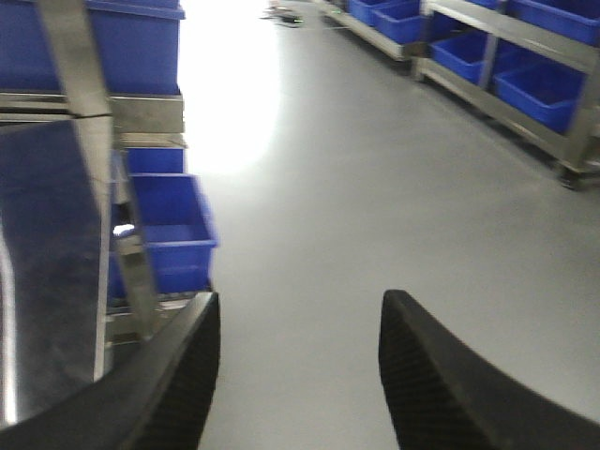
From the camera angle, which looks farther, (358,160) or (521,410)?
(358,160)

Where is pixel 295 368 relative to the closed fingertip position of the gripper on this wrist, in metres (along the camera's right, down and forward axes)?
(-0.010, 0.430, 1.214)

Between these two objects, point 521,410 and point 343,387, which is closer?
point 521,410

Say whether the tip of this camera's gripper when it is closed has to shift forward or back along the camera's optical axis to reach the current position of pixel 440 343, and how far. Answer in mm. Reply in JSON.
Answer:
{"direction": "back", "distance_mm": 30}

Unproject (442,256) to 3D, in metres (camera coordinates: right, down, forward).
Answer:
(0.543, 0.178, 1.751)

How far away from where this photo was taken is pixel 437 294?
1.590 meters

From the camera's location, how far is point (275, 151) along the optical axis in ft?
7.844

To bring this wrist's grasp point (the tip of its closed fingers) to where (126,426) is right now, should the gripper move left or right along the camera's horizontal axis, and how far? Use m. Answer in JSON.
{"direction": "left", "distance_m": 0.023}

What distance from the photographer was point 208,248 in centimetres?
116.8

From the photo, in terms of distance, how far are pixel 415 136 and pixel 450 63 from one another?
653 millimetres

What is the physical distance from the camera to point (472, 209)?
200.5cm

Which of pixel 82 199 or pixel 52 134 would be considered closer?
pixel 82 199

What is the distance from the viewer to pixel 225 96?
300.8cm

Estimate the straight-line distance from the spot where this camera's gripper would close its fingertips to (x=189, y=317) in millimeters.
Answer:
32

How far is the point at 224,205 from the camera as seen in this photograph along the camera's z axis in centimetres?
199.2

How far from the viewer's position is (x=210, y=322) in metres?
0.106

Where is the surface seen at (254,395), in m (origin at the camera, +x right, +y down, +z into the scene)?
(-0.122, 0.508, 1.268)

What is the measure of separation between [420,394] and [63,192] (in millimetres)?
591

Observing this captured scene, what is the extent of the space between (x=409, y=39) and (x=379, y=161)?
1292 mm

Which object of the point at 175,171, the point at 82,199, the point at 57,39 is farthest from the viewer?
the point at 175,171

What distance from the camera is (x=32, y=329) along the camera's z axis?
40.8cm

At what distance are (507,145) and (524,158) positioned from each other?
144 mm

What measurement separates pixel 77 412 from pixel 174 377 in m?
0.017

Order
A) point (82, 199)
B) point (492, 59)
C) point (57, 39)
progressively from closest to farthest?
point (82, 199) < point (57, 39) < point (492, 59)

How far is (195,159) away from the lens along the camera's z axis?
2.312 m

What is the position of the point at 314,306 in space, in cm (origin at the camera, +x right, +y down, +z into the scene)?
(5.0, 32.0, 152.5)

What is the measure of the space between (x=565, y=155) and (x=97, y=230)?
2214 mm
